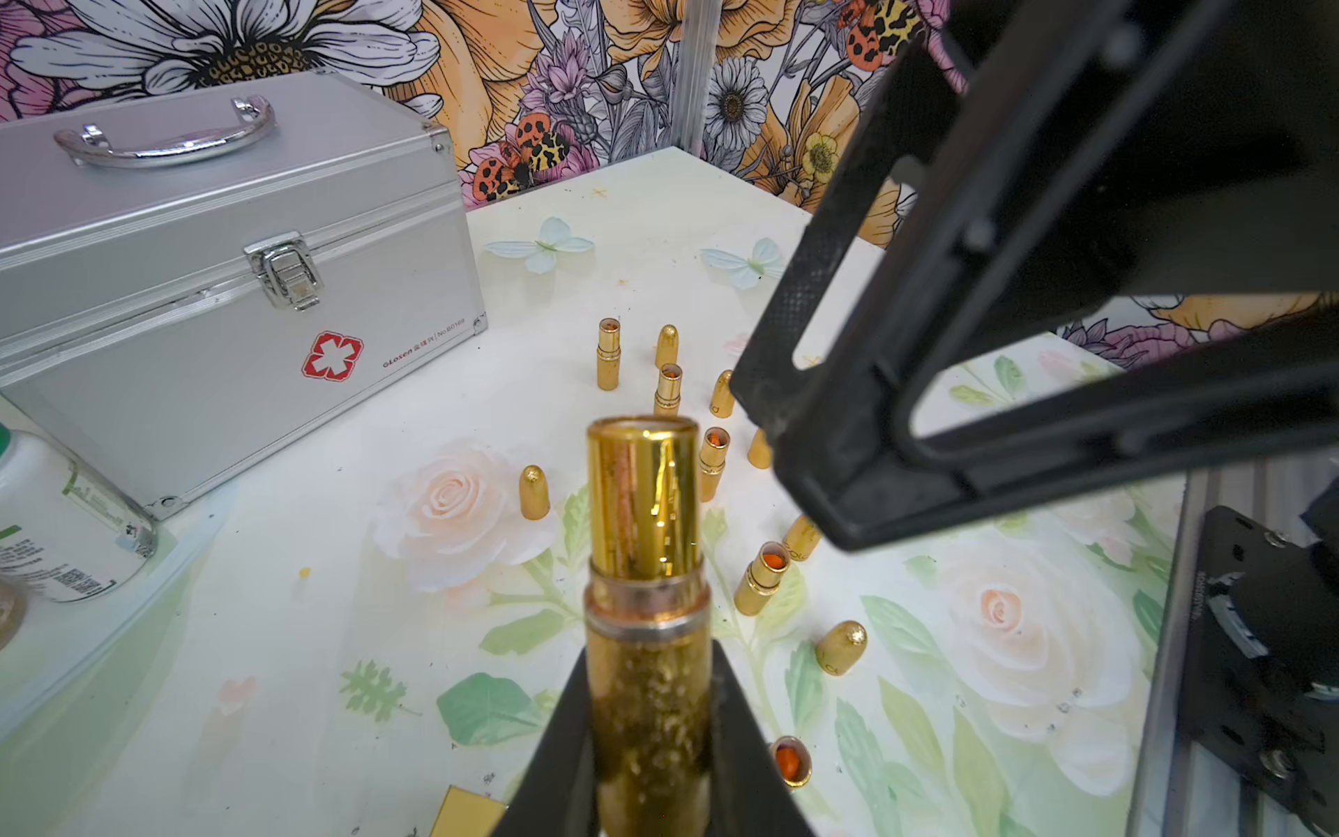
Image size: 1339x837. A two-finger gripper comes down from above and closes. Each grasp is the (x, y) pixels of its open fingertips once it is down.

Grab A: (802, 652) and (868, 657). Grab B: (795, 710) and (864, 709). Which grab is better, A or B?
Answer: A

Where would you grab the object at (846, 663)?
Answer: [[810, 621], [862, 689]]

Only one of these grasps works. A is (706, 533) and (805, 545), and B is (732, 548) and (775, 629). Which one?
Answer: B

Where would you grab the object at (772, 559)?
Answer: [[729, 561], [792, 607]]

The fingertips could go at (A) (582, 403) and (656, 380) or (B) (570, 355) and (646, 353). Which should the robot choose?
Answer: B

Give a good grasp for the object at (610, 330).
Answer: [[585, 356], [633, 358]]

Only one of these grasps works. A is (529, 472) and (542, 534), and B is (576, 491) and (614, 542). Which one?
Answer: A

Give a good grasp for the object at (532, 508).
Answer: [[487, 515], [582, 495]]

